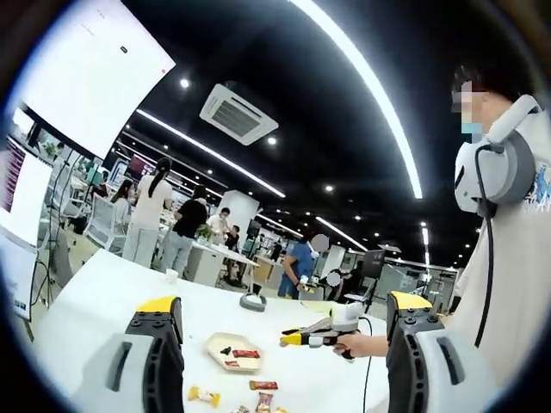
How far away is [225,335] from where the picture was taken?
53.4cm

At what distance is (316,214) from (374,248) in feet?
7.886

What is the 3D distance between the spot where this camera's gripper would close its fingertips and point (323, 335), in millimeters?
331

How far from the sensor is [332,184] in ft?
11.896

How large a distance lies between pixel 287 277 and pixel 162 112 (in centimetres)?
376.2

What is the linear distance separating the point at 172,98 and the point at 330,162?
297.5 centimetres

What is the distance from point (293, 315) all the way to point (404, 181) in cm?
273.9

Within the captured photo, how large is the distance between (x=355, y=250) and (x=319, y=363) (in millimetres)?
5635

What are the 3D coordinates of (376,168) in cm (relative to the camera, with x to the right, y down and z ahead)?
(153.2, -70.9, 258.1)

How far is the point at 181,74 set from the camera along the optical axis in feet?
5.575

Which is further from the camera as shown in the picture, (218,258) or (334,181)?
(334,181)

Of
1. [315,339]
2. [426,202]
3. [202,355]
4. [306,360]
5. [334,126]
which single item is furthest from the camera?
[426,202]

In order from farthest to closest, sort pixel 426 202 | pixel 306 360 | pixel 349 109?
pixel 426 202 > pixel 349 109 > pixel 306 360

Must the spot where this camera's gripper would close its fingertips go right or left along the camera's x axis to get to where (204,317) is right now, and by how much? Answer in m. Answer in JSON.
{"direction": "left", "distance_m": 0.333}

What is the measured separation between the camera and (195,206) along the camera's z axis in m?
2.198

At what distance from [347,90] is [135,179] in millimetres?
3050

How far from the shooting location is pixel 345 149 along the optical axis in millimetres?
2488

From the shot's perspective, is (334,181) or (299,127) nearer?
(299,127)

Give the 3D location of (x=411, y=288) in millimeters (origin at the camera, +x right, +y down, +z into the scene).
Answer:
(4242, 2475, 4400)

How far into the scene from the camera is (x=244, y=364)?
1.389 ft

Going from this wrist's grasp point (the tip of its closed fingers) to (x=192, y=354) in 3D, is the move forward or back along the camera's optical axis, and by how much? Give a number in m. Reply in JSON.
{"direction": "forward", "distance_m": 0.248}

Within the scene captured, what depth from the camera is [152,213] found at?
5.185 ft

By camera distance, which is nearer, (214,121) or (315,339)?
(315,339)

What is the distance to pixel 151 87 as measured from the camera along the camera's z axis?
0.308 metres

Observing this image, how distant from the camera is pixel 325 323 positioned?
0.380 m

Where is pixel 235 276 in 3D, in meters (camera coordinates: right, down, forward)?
(-1.184, 1.667, 4.426)

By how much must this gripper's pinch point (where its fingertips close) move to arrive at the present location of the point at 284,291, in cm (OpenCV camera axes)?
(3.9, 79.4, 170.1)
